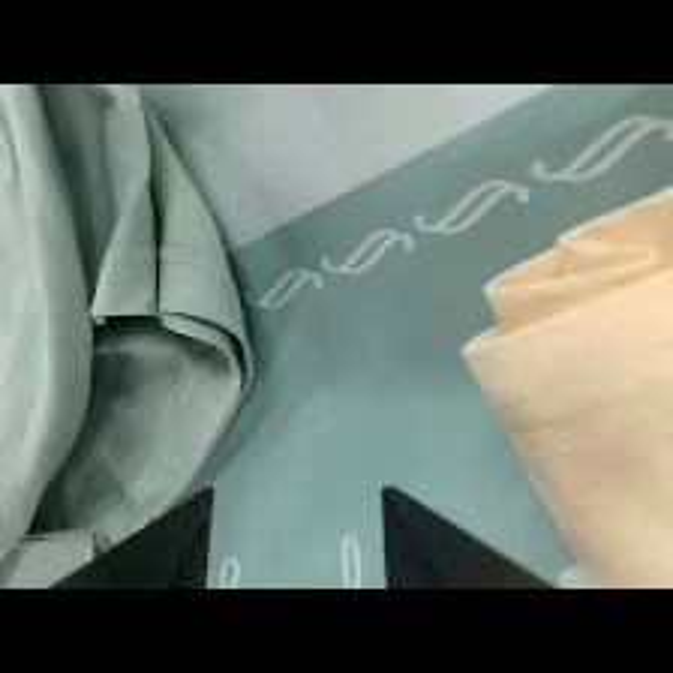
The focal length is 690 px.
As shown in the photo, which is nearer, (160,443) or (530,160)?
(530,160)

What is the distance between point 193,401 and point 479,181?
5.87 inches

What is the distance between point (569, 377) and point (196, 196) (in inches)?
6.15

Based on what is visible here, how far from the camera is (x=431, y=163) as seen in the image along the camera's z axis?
200 millimetres

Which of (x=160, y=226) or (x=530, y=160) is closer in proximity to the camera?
(x=530, y=160)

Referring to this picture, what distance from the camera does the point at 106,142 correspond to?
271 mm

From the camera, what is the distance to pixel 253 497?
0.929ft

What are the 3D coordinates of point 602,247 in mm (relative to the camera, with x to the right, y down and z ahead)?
(72, -30, 161)

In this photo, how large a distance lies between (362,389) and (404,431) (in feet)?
0.067

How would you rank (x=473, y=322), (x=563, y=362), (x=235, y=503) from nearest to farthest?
1. (x=563, y=362)
2. (x=473, y=322)
3. (x=235, y=503)

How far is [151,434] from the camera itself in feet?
1.023

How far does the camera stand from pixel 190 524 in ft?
0.541

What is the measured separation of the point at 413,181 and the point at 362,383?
69 millimetres

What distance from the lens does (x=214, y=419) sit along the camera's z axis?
0.284 m

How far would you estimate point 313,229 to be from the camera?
0.230m

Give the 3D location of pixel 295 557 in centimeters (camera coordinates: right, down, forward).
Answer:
(0.2, 7.4, 27.7)

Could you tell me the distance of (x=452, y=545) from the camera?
0.501ft

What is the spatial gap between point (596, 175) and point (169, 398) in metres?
0.188

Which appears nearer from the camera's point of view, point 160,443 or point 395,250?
point 395,250

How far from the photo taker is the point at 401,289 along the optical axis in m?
0.218

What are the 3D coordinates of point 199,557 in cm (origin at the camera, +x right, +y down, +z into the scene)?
(-2.3, 4.6, 17.5)

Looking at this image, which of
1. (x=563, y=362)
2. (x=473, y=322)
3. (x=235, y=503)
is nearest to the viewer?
(x=563, y=362)
